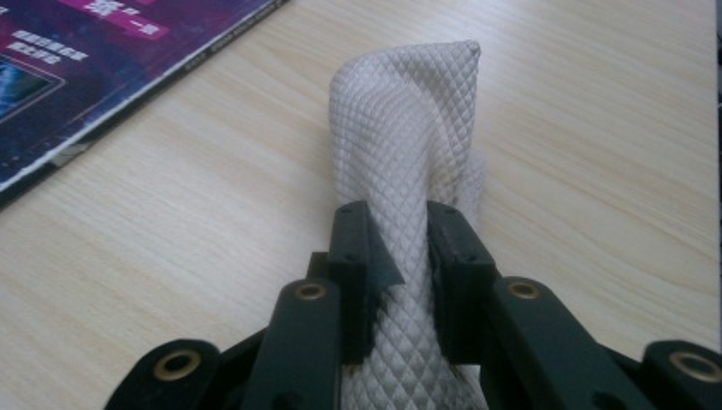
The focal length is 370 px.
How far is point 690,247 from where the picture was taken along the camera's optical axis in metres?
0.162

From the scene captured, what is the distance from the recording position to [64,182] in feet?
0.439

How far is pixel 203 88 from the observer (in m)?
0.165

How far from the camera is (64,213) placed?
0.128 meters

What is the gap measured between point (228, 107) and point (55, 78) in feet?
0.221

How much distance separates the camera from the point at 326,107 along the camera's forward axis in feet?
0.556

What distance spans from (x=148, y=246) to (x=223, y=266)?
2.7 centimetres

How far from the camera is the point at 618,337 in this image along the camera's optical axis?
13.7 cm

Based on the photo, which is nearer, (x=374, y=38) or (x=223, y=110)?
(x=223, y=110)

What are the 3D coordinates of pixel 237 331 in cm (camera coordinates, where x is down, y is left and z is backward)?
(4.1, 4.0, -11.9)

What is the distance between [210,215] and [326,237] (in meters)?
0.043

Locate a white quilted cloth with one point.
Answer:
(409,155)

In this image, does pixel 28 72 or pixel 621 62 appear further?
pixel 621 62

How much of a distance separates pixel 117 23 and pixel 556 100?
0.218m

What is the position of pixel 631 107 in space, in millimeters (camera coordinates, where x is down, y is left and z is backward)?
(-53, -148, -203)

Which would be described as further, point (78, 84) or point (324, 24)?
point (324, 24)

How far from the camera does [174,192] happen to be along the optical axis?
0.138 meters

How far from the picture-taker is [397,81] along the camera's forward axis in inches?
4.17
